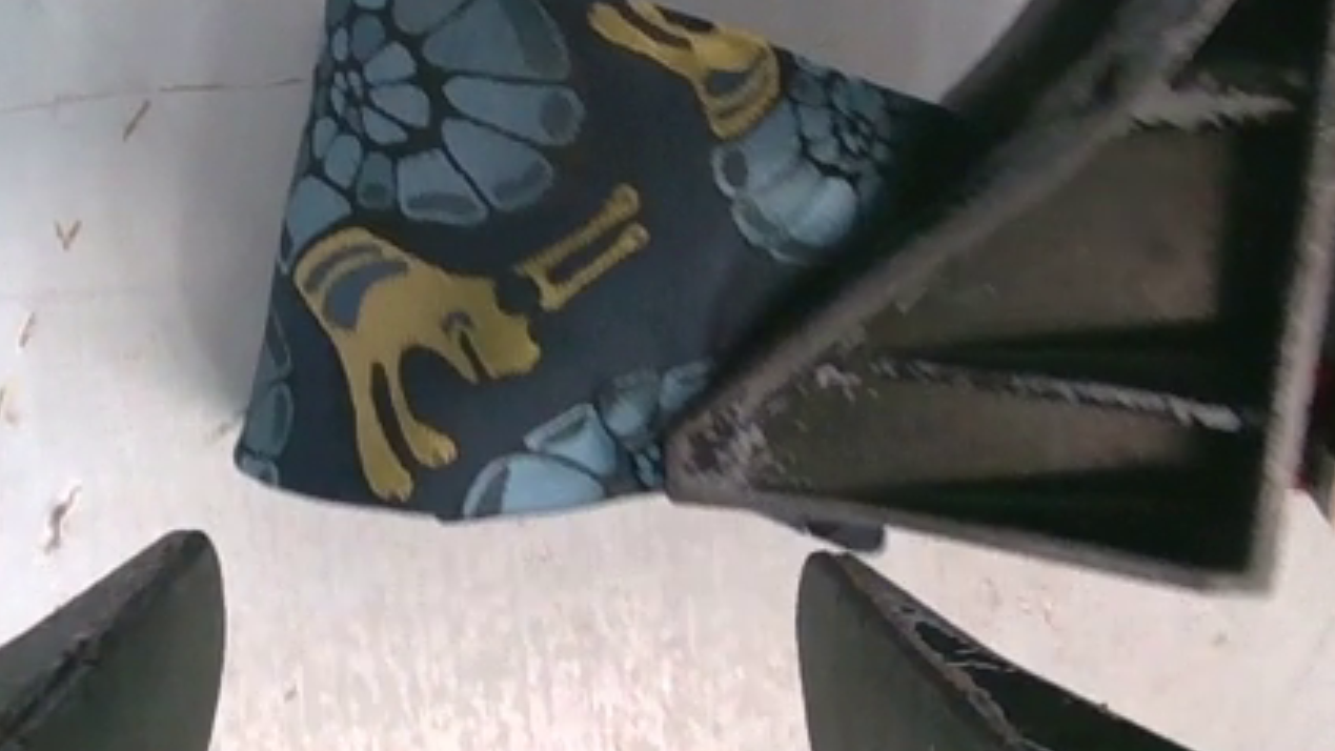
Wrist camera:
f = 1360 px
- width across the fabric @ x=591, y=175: 0.069 m.
